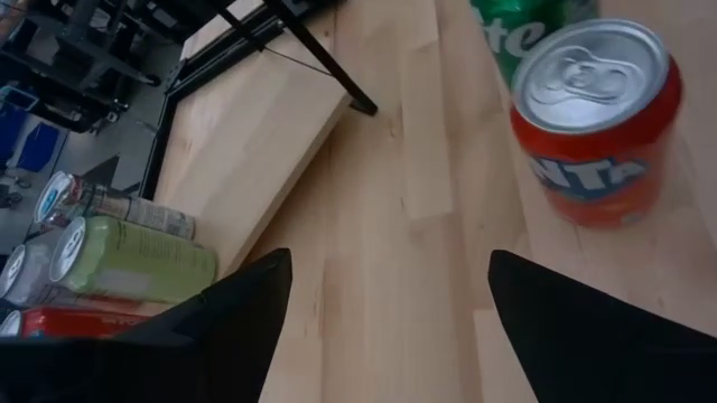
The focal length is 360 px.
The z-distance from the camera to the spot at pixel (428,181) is 314 millimetres.
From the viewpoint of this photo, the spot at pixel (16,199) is 3734 millimetres away.
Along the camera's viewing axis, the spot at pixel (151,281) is 314 millimetres out.
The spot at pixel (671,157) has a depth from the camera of 221 millimetres.
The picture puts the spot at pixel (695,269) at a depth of 198 millimetres.
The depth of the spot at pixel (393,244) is 313 millimetres.
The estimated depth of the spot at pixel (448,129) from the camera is 320 millimetres.
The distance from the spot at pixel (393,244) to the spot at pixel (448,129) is 113 millimetres.
